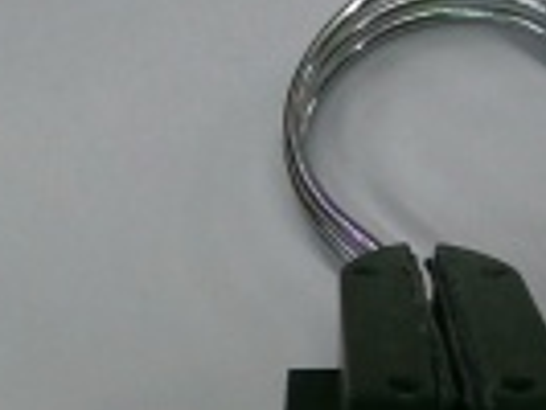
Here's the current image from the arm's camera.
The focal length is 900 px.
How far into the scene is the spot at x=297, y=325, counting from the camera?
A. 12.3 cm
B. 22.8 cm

A. 12.3 cm

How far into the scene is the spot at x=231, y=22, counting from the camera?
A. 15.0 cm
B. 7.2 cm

A. 15.0 cm

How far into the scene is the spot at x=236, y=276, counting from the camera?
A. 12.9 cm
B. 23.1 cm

A. 12.9 cm

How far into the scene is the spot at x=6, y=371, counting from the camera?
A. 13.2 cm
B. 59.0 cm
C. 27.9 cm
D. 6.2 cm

A. 13.2 cm

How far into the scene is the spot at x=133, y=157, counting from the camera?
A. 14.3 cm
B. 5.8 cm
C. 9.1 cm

A. 14.3 cm

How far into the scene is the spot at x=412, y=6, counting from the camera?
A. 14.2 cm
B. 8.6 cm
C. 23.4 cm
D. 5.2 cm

A. 14.2 cm

